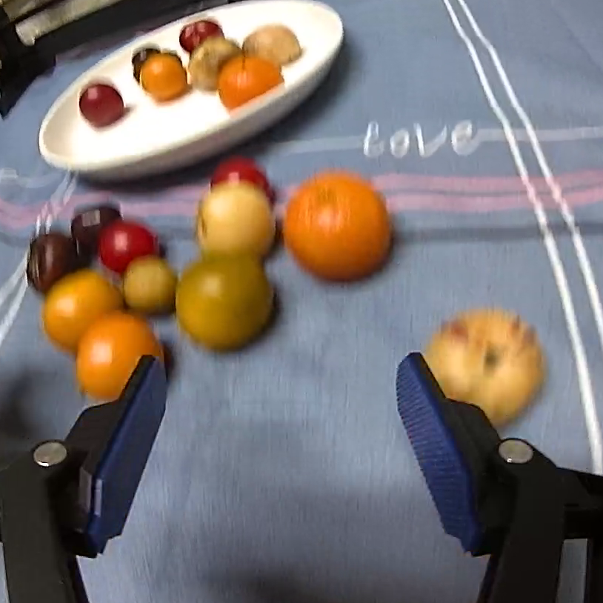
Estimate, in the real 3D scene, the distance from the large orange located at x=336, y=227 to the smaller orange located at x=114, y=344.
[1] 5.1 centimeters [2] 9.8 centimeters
2

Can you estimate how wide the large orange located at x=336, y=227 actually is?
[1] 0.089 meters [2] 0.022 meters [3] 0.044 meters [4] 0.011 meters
3

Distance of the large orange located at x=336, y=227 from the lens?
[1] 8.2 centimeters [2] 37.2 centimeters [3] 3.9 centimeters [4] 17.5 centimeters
4

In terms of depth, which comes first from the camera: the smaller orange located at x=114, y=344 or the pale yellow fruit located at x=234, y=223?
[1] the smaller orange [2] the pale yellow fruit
1

